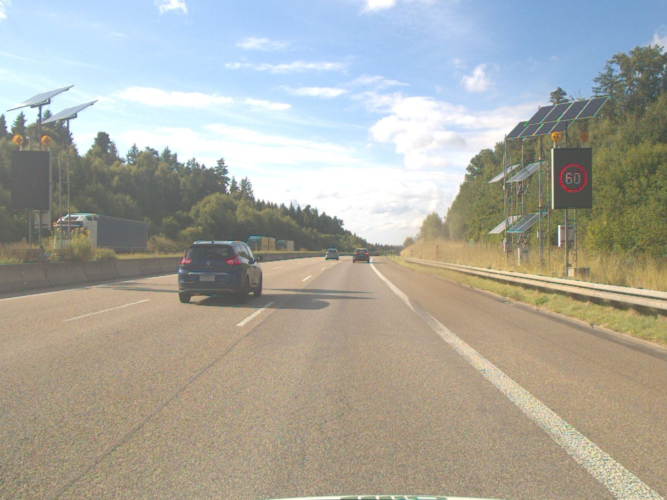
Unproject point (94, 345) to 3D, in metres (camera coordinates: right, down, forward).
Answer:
(-3.71, 1.42, 10.61)

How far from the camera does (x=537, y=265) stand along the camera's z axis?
25.9 m

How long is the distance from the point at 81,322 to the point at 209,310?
3.46 m

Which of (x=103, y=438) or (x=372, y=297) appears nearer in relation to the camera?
(x=103, y=438)

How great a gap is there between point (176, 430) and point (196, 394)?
1.34 metres

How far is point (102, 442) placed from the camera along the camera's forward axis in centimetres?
537

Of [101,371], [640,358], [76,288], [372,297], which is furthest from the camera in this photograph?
[76,288]

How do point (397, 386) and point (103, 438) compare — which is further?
point (397, 386)

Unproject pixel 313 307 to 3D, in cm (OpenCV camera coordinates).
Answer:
(-53, 144, 1779)

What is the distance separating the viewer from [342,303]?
18823 millimetres

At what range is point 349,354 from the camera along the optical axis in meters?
9.89

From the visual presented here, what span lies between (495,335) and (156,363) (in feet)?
20.4

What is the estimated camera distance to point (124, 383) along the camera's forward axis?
25.1ft

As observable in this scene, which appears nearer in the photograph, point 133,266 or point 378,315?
point 378,315

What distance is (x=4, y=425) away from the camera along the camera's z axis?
588 centimetres

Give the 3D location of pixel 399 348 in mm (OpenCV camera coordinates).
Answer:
(1017, 1455, 10419)

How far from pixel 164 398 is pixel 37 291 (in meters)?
17.2

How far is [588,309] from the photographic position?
620 inches

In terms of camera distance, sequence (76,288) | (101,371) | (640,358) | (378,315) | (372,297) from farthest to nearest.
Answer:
(76,288) → (372,297) → (378,315) → (640,358) → (101,371)

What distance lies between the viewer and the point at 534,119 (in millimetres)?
24925

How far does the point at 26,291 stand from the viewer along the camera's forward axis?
21.9 m

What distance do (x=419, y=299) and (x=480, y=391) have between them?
44.4 feet

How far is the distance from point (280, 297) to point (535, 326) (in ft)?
30.1
